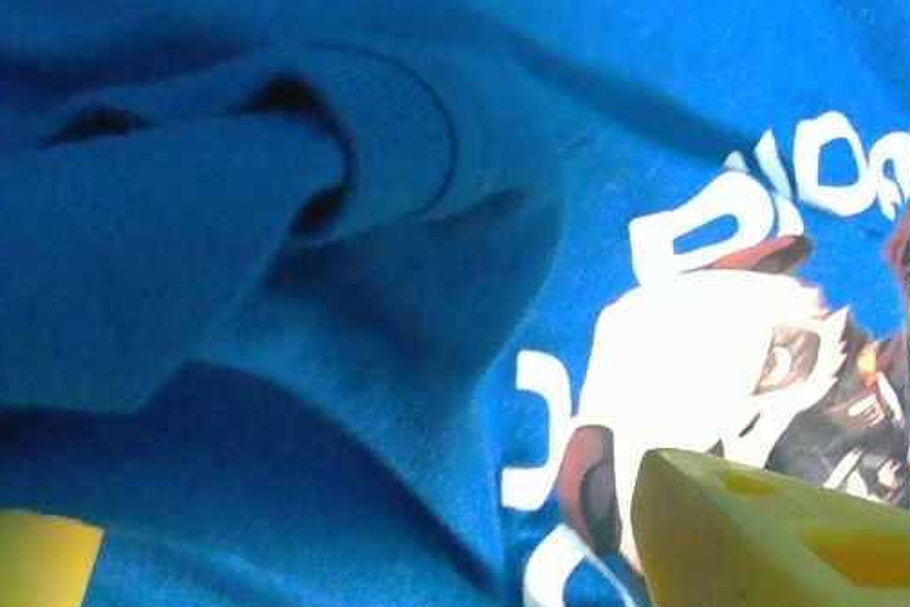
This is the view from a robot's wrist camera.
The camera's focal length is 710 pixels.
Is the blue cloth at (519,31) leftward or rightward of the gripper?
Right.

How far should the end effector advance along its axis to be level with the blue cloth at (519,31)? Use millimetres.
Around 60 mm.

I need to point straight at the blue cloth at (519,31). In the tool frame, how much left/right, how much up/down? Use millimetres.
Right 27 mm; up 47 mm.

